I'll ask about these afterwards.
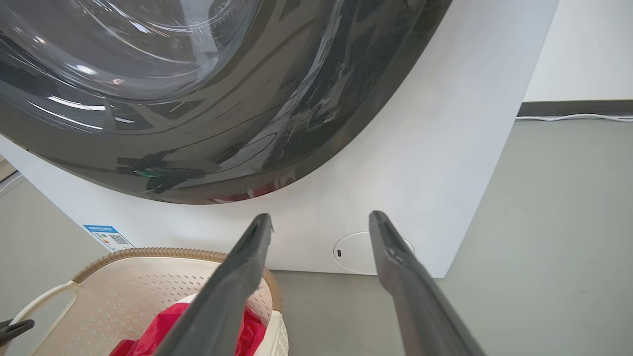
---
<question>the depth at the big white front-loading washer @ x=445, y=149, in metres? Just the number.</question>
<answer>0.204</answer>
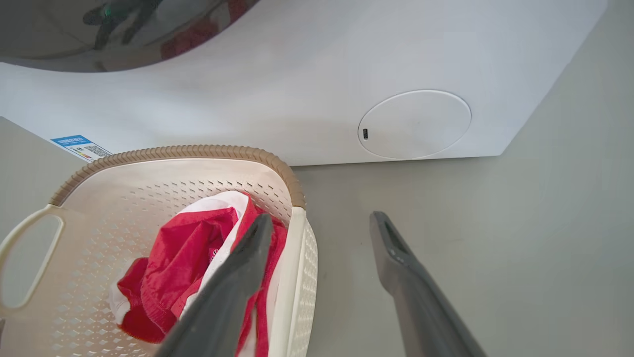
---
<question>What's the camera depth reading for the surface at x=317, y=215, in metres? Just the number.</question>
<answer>0.317</answer>
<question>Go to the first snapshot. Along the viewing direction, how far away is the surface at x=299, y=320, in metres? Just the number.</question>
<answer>0.359</answer>
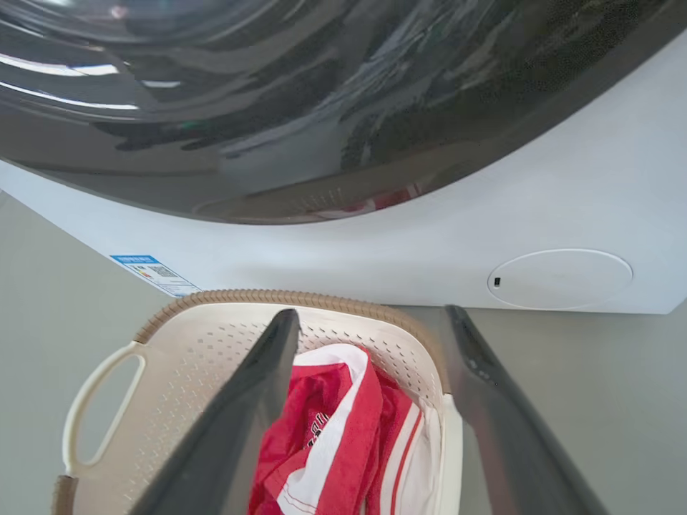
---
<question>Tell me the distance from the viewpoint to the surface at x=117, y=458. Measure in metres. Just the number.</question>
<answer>0.329</answer>
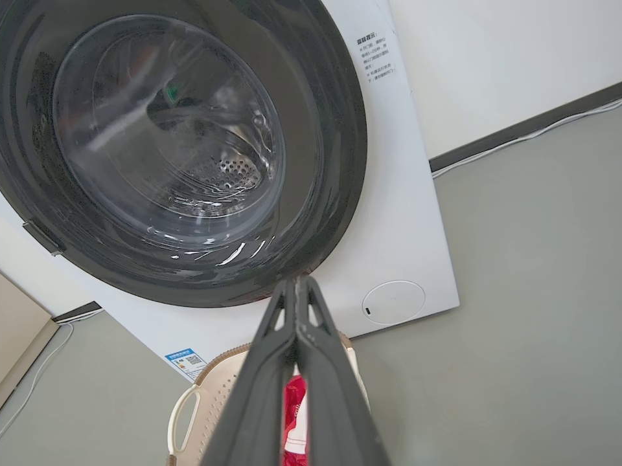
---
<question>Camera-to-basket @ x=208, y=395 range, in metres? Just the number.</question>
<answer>0.507</answer>
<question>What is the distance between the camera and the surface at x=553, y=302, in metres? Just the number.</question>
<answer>0.533</answer>
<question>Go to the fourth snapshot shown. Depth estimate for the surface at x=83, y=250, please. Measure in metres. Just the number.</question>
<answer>0.459</answer>
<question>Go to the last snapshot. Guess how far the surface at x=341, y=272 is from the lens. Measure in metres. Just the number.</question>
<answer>0.527</answer>
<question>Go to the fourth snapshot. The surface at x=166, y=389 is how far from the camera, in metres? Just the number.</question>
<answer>0.717</answer>
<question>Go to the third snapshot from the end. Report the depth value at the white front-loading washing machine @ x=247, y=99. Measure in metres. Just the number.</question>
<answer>0.243</answer>
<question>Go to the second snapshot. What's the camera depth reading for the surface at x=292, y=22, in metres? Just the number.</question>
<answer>0.177</answer>
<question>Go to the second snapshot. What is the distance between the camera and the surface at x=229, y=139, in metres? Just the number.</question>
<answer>0.299</answer>
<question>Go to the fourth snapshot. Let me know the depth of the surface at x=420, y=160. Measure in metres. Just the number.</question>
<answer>0.424</answer>
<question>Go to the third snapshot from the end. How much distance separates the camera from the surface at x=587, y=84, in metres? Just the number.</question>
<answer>0.289</answer>
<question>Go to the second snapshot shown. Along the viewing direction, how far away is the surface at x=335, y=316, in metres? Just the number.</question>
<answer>0.264</answer>
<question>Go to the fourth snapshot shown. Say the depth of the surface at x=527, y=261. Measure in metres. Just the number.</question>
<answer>0.625</answer>
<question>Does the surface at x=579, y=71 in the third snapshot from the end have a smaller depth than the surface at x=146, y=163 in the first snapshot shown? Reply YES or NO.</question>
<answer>NO.</answer>
